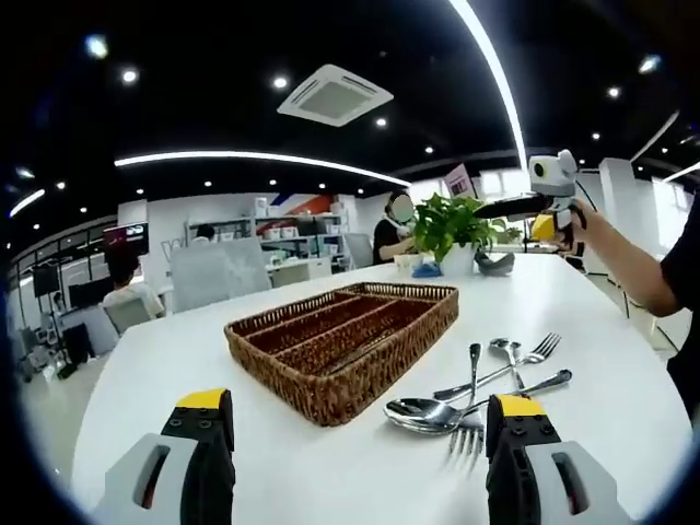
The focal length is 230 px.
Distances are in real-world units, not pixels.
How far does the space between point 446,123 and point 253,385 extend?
3.74 meters

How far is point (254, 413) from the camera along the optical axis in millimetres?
183

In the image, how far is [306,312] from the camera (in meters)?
0.45

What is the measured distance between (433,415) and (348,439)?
7.0 centimetres

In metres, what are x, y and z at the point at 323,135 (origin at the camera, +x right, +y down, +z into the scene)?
(-0.581, -2.195, 2.887)

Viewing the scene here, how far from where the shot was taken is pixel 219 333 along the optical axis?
1.393ft

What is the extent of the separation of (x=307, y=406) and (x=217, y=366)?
19.9 centimetres

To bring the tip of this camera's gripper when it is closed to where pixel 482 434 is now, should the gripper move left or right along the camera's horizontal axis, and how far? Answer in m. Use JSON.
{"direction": "right", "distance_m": 0.094}

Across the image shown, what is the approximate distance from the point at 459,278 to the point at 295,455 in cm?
78.2

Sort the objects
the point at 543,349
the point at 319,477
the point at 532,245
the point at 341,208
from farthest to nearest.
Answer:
the point at 341,208 → the point at 532,245 → the point at 543,349 → the point at 319,477

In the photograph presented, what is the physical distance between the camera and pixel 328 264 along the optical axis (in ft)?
10.71

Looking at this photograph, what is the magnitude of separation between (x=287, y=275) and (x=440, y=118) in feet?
10.20

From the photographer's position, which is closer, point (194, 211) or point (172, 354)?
point (172, 354)

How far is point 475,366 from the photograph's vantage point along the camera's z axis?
231 mm

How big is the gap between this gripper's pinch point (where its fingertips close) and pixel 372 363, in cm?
8.1

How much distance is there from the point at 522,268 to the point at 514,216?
707 mm

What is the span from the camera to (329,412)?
0.552ft

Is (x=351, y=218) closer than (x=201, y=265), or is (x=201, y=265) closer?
(x=201, y=265)

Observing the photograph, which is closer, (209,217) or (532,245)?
(532,245)

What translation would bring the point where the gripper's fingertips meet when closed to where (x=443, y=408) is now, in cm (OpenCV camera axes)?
(6.8, 5.1, 3.5)

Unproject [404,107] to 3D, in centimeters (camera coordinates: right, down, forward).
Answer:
(53.7, -225.7, 231.1)

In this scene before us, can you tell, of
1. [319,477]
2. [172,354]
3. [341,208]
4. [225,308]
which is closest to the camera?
[319,477]

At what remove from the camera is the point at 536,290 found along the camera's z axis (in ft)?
1.63

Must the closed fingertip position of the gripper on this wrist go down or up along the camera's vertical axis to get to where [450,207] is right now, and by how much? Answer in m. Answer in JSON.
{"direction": "up", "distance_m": 0.322}

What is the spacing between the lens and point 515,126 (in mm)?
2160

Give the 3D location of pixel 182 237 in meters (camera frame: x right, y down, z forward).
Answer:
(-3.242, -0.813, 3.166)

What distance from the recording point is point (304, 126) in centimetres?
256.3
